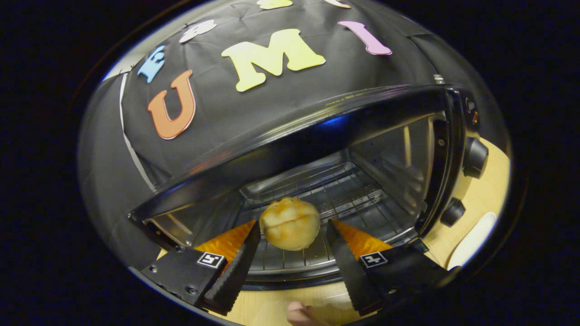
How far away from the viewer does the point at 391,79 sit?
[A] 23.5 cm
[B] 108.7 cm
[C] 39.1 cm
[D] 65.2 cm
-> C
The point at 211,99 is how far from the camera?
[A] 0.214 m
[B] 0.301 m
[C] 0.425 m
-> C
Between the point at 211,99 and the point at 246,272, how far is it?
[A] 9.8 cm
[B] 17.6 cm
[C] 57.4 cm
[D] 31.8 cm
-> C
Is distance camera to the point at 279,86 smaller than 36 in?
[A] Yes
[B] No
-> A
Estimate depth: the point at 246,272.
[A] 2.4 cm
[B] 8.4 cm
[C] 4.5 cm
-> B
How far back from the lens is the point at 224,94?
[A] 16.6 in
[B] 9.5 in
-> A
